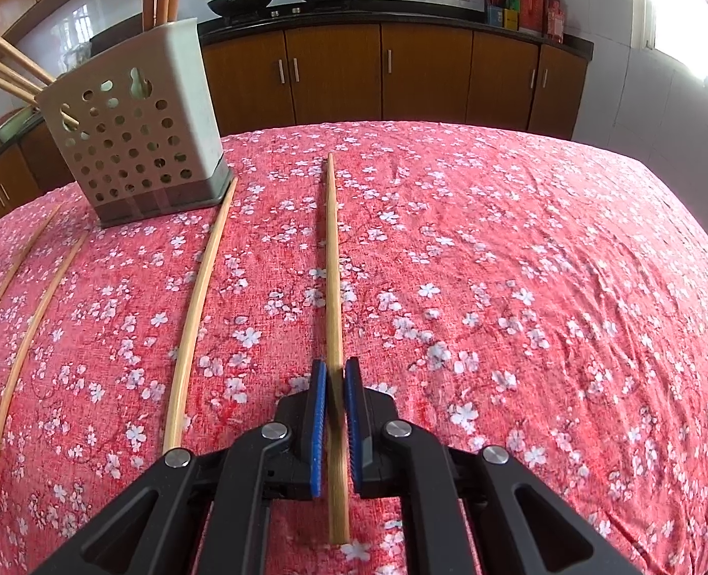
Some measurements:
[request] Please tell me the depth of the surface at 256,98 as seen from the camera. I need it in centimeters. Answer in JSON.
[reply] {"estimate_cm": 108.1}
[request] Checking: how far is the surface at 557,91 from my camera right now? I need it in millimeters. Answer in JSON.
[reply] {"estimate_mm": 1132}
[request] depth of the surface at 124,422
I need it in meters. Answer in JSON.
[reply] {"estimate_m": 0.109}
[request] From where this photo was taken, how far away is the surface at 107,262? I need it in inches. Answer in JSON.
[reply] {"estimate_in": 7.2}
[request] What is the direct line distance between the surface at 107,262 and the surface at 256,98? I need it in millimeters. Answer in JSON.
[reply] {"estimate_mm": 1197}
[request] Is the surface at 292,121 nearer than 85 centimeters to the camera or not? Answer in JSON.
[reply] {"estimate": false}
